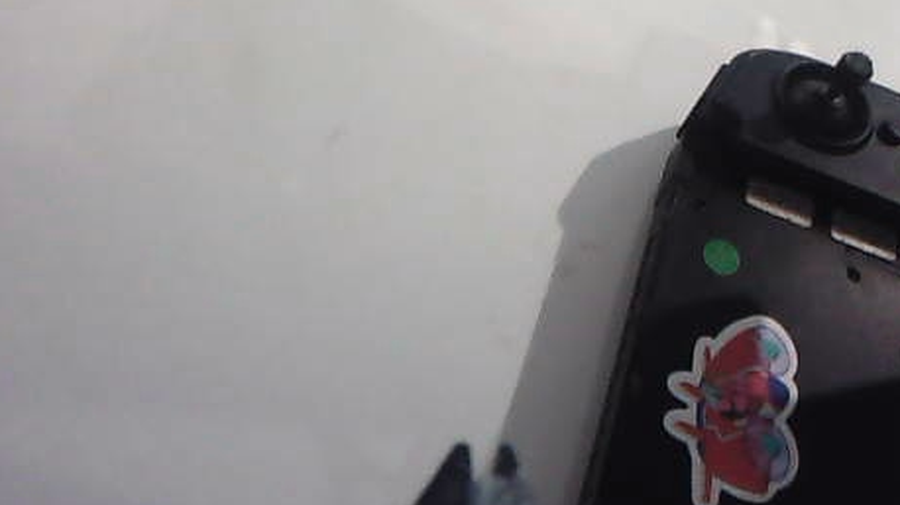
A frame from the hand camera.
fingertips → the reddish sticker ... 13.5 cm
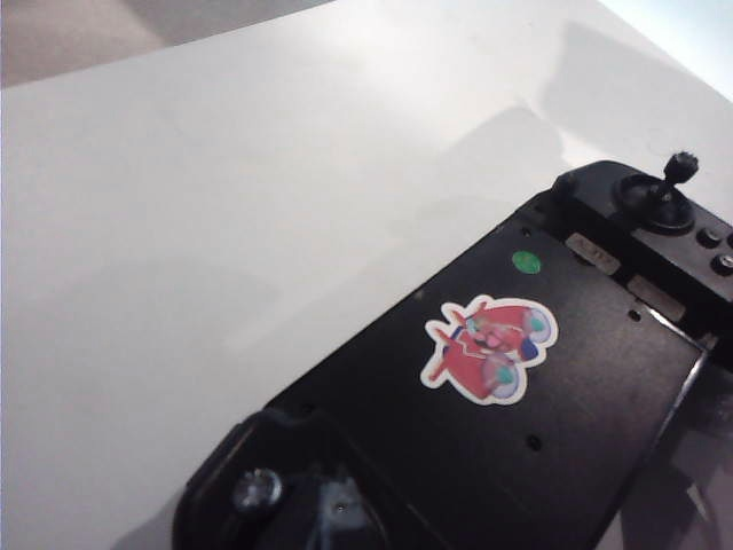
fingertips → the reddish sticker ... 7.9 cm
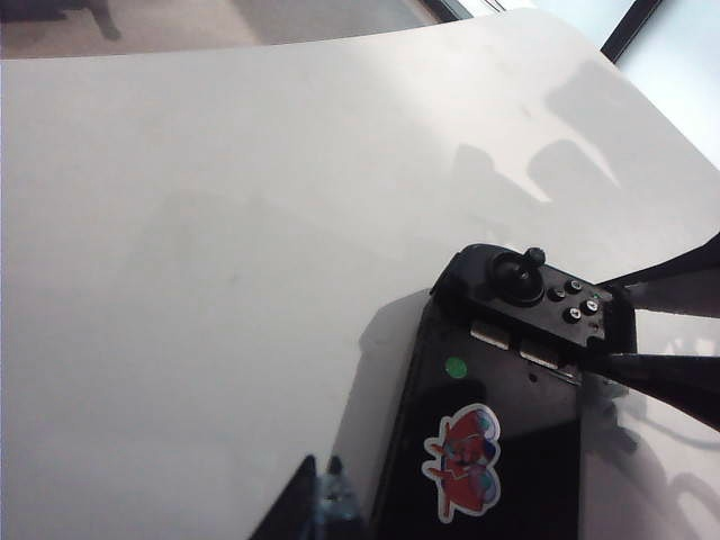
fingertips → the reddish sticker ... 13.5 cm
